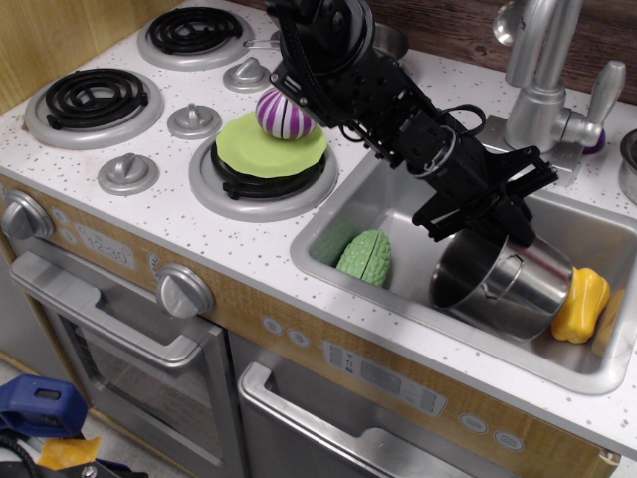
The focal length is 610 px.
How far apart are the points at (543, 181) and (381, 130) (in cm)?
11.8
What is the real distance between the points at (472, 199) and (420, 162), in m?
0.052
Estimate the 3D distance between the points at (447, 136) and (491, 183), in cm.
4.8
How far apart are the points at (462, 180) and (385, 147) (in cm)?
5.8
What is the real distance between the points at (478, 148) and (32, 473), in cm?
33.5
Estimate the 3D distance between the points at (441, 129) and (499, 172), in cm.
5.5
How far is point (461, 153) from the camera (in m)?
0.400
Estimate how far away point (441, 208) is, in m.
0.431
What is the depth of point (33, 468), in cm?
26.0
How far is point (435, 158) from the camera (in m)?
0.389
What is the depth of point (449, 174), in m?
0.400
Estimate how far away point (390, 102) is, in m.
0.398
